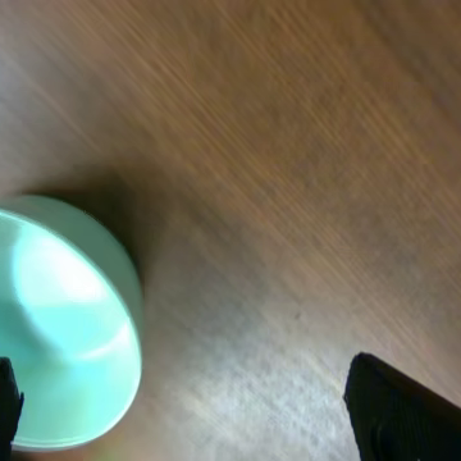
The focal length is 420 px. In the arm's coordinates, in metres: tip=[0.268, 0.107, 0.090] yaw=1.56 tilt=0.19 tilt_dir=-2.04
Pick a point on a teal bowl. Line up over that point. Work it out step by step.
Teal bowl: pixel (1, 279)
Spot straight below the gripper: (224, 227)
Offset right in the image ≈ -0.115 m
Offset up in the image ≈ -0.037 m
Image right, in the arm's axes = (cos(yaw), sin(yaw)) = (cos(1.56), sin(1.56)) = (0.011, 1.000)
Image up, in the arm's axes = (-sin(yaw), cos(yaw)) = (-1.000, 0.011)
Move = offset right × image right + offset up × image up = -0.115 × (0.011, 1.000) + (-0.037) × (-1.000, 0.011) = (0.036, -0.115) m
New position = tip + move = (0.268, 0.107) + (0.036, -0.115) = (0.304, -0.008) m
Length of the move = √(0.036² + (-0.115)²) = 0.121 m
Already lined up (within 0.02 m)? 0.121 ≥ 0.02, so no
